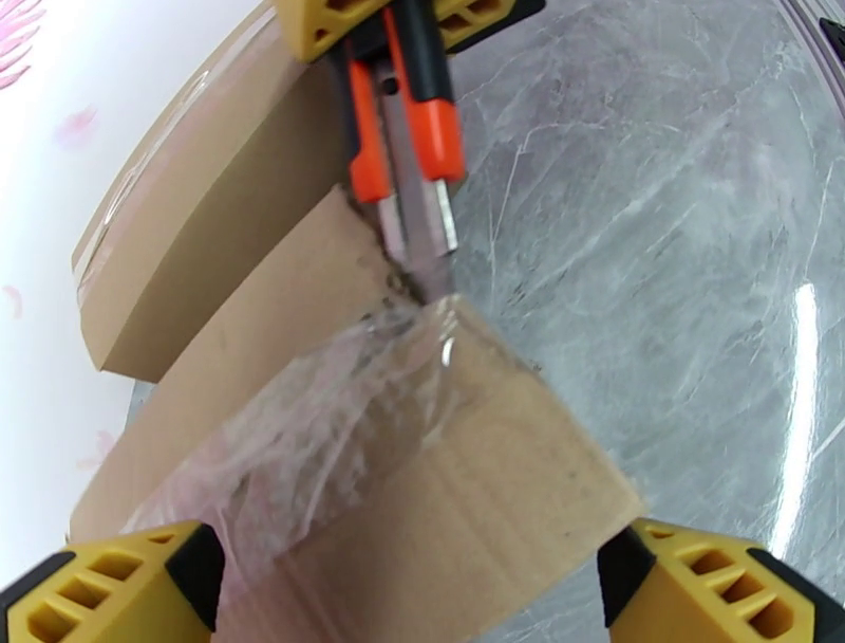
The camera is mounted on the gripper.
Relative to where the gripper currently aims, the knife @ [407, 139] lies 0.1 inches left and 3.1 inches up.
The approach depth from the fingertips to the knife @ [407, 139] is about 2.4 inches.
